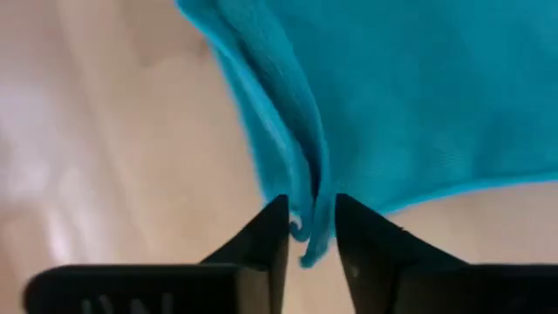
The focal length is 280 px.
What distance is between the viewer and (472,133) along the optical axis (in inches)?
4.50

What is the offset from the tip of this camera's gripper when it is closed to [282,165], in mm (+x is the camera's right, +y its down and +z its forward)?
(-9, -17, 28)

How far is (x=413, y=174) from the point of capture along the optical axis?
0.402 ft

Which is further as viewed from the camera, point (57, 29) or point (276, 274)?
point (57, 29)

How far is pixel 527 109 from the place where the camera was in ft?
0.354

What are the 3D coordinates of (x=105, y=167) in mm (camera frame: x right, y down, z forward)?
(-115, 5, 182)

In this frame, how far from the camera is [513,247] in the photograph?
0.126 metres

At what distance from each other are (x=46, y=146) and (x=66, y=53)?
2.57 inches

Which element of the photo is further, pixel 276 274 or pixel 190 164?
pixel 190 164

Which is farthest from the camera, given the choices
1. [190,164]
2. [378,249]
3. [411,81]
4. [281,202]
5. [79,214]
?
[79,214]

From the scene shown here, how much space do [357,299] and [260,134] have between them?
0.284 feet

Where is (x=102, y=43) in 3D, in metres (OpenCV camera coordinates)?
(-0.109, -0.071, 0.170)

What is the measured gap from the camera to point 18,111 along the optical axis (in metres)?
0.196

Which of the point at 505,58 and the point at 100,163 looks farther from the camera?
the point at 100,163

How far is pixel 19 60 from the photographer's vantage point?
190mm

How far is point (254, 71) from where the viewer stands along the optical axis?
5.14 inches

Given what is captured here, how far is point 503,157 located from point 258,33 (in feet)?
0.383

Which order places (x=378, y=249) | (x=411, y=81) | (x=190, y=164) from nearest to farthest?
(x=378, y=249), (x=411, y=81), (x=190, y=164)

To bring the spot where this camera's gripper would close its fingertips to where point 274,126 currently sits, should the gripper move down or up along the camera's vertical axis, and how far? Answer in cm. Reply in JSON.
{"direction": "up", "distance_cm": 3.5}

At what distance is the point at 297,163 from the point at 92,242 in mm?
163

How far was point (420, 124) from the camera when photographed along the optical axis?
0.120 meters

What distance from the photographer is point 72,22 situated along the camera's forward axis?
174 millimetres

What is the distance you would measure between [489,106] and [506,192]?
0.135ft

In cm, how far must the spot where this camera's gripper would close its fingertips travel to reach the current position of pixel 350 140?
3.9

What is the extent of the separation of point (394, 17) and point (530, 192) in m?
0.096

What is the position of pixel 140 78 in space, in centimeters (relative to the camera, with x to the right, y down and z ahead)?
(-8.3, -4.9, 16.6)

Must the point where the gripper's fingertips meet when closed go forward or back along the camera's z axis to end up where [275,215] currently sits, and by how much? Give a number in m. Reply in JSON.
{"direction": "back", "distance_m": 0.025}
